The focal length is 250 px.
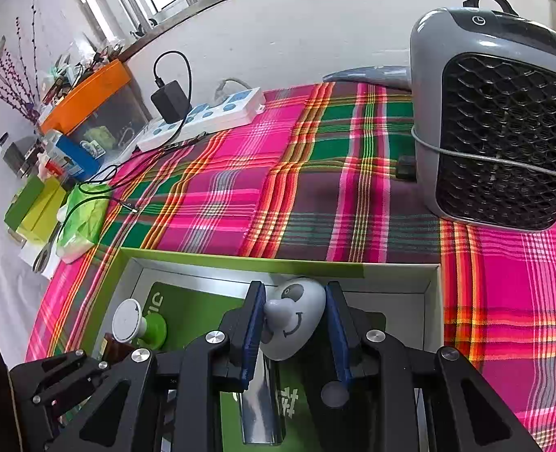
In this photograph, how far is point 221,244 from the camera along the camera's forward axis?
0.656 feet

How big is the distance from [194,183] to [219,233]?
83mm

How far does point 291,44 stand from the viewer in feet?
1.267

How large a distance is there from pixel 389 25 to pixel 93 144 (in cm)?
69.0

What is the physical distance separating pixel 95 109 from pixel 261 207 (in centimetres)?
51.3

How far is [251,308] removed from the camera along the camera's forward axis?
0.095m

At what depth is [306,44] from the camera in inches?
15.01

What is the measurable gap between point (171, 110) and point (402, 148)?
1.140ft

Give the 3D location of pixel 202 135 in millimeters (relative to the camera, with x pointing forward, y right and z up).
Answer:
(337, -111, 132)

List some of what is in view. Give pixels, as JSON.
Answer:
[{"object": "grey fan heater", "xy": [501, 124]}]

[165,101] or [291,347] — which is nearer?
[291,347]

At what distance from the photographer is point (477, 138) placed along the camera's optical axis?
83 mm

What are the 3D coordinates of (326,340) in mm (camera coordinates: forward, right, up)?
(125, 26, -63)

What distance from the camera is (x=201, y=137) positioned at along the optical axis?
1.114 ft

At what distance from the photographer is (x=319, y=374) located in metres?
0.115

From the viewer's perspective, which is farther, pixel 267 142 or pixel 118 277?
pixel 267 142

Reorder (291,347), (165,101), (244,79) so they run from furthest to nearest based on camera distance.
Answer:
(244,79) > (165,101) > (291,347)

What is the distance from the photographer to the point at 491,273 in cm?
10.7
